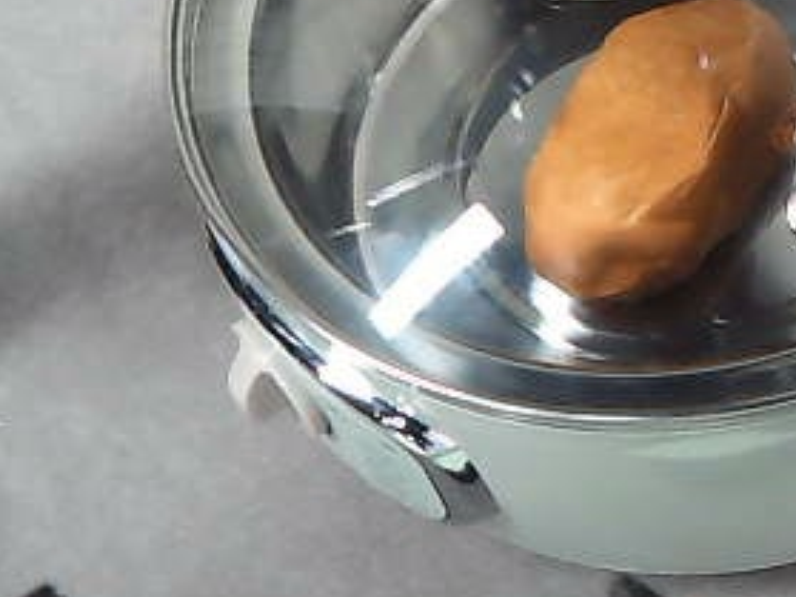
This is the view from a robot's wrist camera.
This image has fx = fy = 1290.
Is the breadth of the potato smaller than 4 inches? (yes/no)
=> Yes
